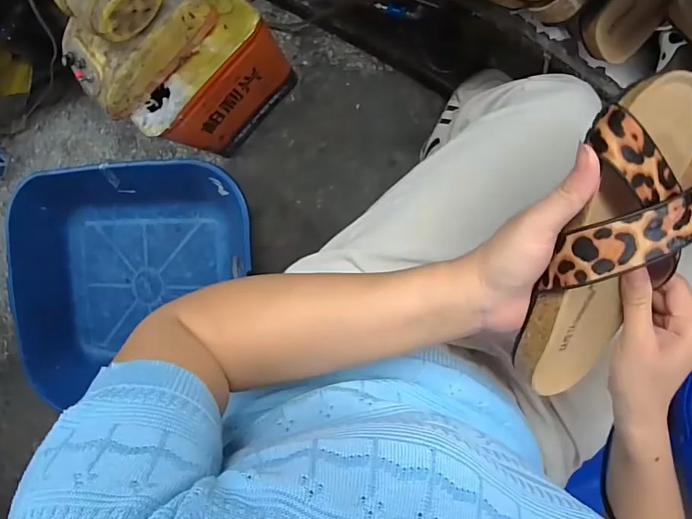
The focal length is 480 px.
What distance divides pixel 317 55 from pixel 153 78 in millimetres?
436

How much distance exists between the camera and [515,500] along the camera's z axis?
21.6 cm

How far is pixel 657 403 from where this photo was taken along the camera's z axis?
0.877ft

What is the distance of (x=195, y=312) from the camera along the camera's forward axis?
30.8cm

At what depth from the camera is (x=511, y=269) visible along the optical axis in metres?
0.26

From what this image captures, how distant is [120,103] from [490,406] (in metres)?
0.60

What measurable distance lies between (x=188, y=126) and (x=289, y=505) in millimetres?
633

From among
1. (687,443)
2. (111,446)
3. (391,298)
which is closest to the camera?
(111,446)

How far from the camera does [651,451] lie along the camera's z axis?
0.905 feet

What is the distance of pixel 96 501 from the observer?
143mm

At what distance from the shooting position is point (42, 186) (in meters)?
0.88

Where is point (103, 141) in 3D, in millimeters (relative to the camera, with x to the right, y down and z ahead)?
(-587, -270, 998)

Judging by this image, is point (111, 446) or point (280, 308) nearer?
point (111, 446)

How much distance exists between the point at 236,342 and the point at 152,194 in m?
0.75

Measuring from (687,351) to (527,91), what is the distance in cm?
31.9

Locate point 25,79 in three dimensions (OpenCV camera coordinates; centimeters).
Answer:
(-77.8, -40.5, 86.7)

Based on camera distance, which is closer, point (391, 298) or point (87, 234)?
point (391, 298)

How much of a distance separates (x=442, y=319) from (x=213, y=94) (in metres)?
0.55

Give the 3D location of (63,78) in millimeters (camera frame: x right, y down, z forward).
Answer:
(-692, -413, 921)

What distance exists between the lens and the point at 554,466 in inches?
16.50

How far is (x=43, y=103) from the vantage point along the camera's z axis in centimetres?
96.7

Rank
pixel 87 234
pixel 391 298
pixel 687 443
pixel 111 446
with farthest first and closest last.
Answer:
pixel 87 234 > pixel 687 443 > pixel 391 298 > pixel 111 446
